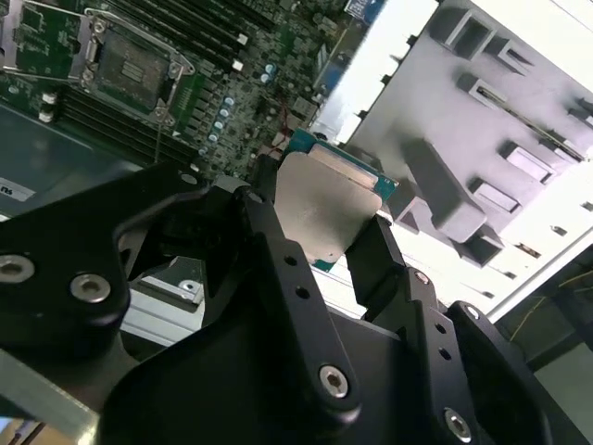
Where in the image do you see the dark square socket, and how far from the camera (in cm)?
(130, 68), 33.9 cm

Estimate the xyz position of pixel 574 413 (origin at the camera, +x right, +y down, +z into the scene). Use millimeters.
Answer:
(1241, 860, 1616)

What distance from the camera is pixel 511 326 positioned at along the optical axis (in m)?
1.66

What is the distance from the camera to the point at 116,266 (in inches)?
2.63

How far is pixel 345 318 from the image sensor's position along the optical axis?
8.7 centimetres

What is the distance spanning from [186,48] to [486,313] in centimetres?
50.2

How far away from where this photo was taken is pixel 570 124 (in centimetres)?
36.3

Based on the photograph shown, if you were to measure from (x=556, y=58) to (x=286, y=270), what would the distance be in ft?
1.26

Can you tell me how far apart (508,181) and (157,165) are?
40.3cm

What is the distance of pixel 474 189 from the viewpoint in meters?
0.40

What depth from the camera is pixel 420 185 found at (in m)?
0.34

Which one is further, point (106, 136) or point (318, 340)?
point (106, 136)

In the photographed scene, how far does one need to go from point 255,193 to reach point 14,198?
0.27 metres

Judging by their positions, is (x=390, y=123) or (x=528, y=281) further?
(x=528, y=281)

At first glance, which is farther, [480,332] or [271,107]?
[271,107]

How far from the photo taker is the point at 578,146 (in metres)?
0.37

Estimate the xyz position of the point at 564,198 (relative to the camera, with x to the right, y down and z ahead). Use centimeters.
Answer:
(30.8, -2.5, 41.5)

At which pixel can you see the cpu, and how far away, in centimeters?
(326, 207), 14.3 centimeters

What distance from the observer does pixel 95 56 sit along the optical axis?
33.1 centimetres
